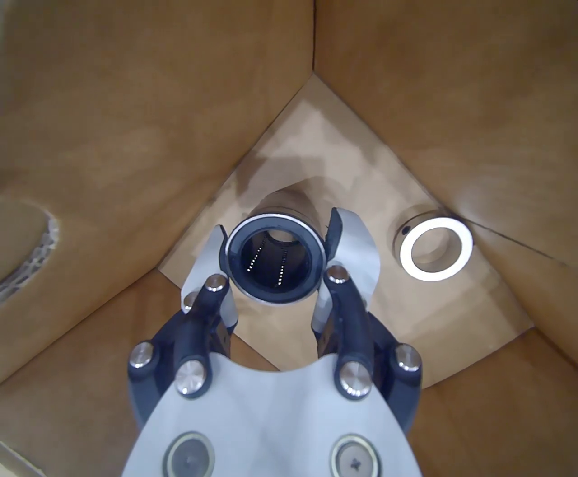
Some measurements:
Question: Tell me: the spot at x=419, y=315 or the spot at x=209, y=146, which is nearer the camera?
A: the spot at x=209, y=146
B: the spot at x=419, y=315
Answer: A: the spot at x=209, y=146

Question: How far is it from the spot at x=188, y=270 over to the spot at x=318, y=236?
A: 3 inches
B: 13 inches
C: 6 inches
D: 28 inches
Answer: C: 6 inches

Question: How far does the camera sit from the spot at x=100, y=358?
A: 2 inches
B: 4 inches
C: 3 inches
D: 5 inches
Answer: D: 5 inches

Question: What's the range from the camera to the spot at x=470, y=240?
A: 6 inches
B: 10 inches
Answer: A: 6 inches

Question: Which is closer: the spot at x=318, y=236, the spot at x=416, y=403?
A: the spot at x=318, y=236
B: the spot at x=416, y=403
Answer: B: the spot at x=416, y=403

